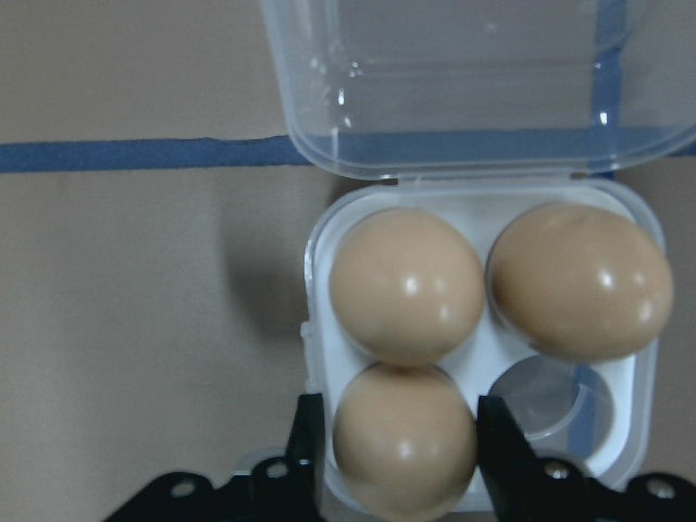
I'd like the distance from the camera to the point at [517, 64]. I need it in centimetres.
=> 17.1
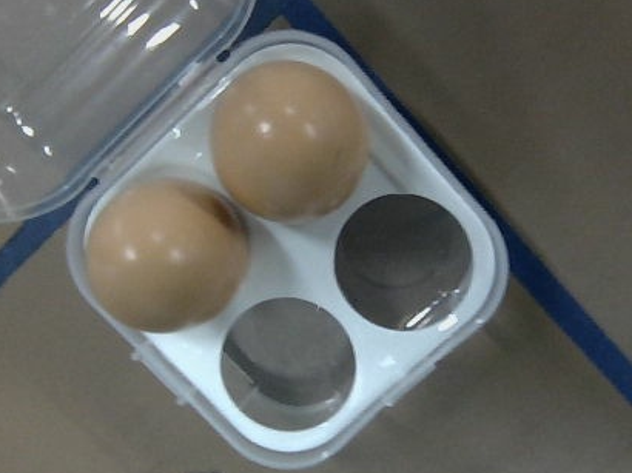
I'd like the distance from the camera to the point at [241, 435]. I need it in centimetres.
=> 21.5
